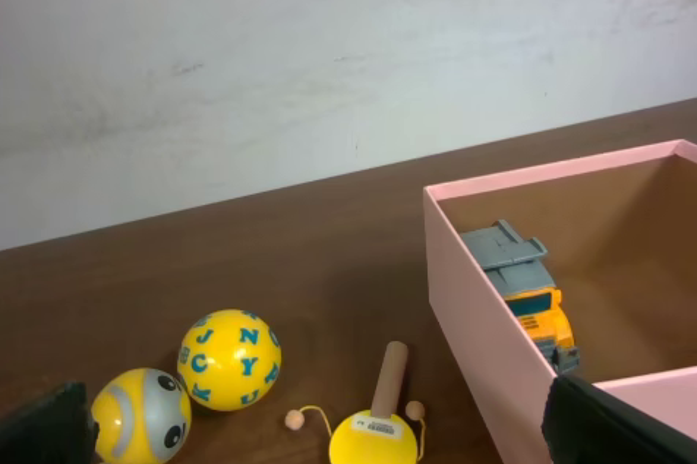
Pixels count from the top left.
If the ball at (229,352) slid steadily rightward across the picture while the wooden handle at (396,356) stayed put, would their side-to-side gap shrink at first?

yes

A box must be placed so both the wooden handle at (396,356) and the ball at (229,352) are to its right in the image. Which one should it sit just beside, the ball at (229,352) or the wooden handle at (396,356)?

the ball

